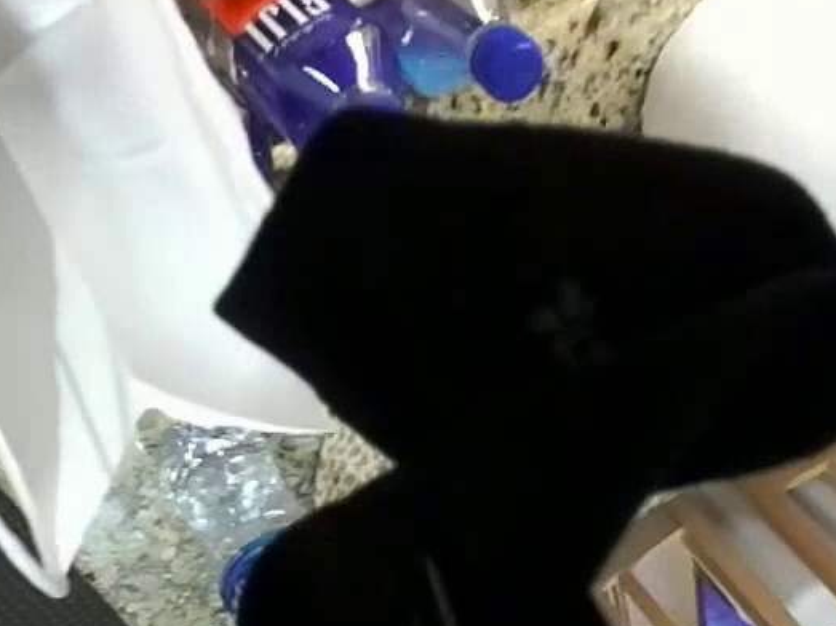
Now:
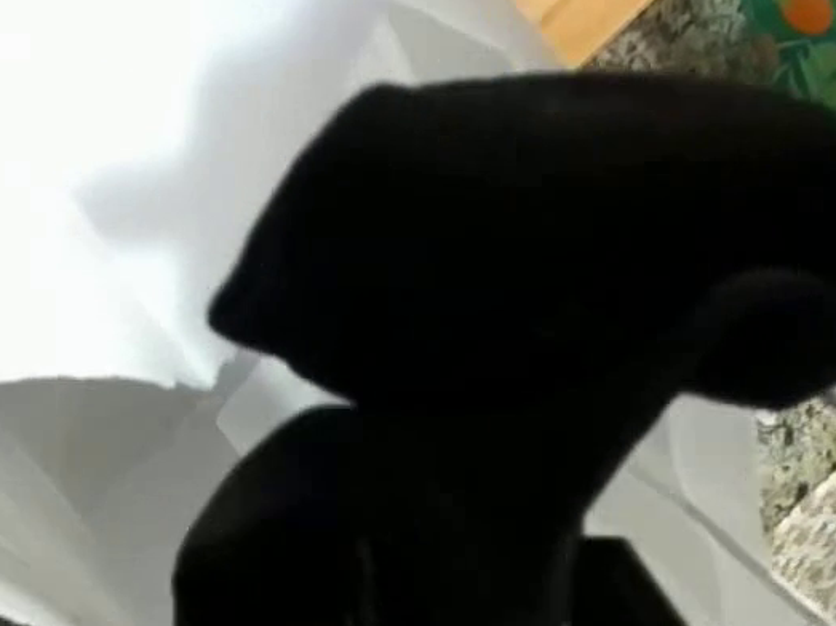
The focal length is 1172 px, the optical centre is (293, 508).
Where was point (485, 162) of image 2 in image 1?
moved
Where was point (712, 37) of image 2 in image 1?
out of view
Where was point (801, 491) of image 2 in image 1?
hidden
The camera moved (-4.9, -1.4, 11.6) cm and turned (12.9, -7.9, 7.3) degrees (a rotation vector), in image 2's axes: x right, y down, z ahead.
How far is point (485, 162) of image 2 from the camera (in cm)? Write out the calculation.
Same point in image 1: it moved, so can't triangulate
Depth by eye ≈ 11.3 cm
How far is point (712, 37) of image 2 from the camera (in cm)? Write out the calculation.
Same point in image 1: out of view, so can't triangulate
Depth by eye ≈ 56.3 cm
